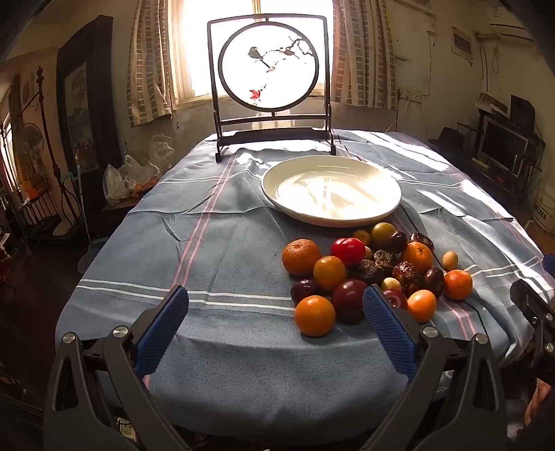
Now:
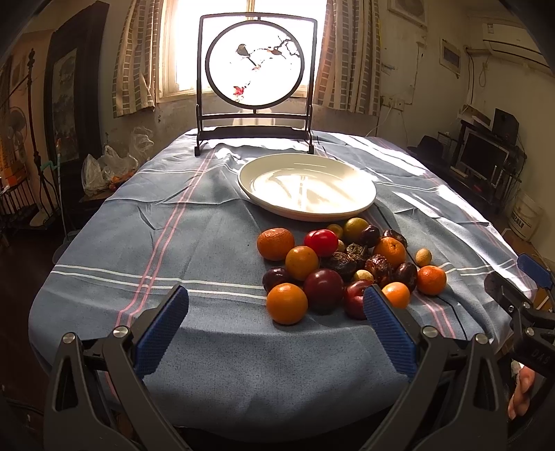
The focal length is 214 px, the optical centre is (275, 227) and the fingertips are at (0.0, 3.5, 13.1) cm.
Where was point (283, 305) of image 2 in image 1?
[311, 317]
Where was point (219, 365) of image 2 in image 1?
[248, 378]
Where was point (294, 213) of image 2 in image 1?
[320, 220]
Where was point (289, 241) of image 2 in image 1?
[315, 252]
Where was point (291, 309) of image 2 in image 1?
[319, 321]
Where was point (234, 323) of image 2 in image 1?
[263, 336]
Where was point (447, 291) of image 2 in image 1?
[474, 295]
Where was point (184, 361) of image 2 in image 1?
[214, 375]
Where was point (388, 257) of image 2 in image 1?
[415, 264]
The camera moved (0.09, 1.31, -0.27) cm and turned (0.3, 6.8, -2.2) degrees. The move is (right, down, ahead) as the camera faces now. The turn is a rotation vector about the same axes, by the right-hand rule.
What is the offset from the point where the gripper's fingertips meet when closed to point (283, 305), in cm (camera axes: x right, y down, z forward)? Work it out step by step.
Match in image 1: (311, 317)
Lens distortion: too large to triangulate
Depth by eye ≈ 17.6 cm
Right of the camera ≈ 0.7 cm
Down from the camera ≈ 6.7 cm
From the fingertips = (right, down, depth) - fingertips = (0.7, 6.7, 17.6) - (0.0, 3.5, 13.1) = (0.7, 3.2, 4.5) cm
Would the fingertips close on that exact spot? no
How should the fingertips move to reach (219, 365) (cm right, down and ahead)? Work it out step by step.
Match in image 1: (248, 378)
Lens distortion: too large to triangulate
Depth by eye ≈ 14.0 cm
Right of the camera ≈ -4.5 cm
Down from the camera ≈ 11.0 cm
From the fingertips = (right, down, depth) - fingertips = (-4.5, 11.0, 14.0) - (0.0, 3.5, 13.1) = (-4.5, 7.5, 0.9) cm
Would the fingertips close on that exact spot? no
